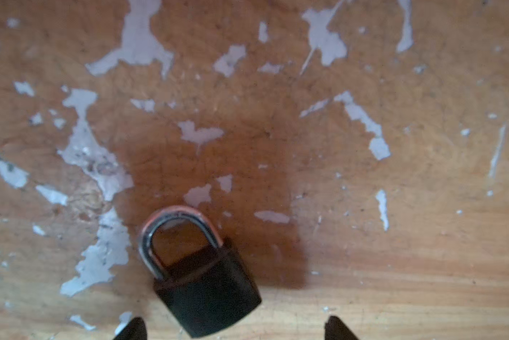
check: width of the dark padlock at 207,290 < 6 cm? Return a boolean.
true
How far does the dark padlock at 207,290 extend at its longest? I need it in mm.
49 mm
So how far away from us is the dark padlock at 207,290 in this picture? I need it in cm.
8.6 cm
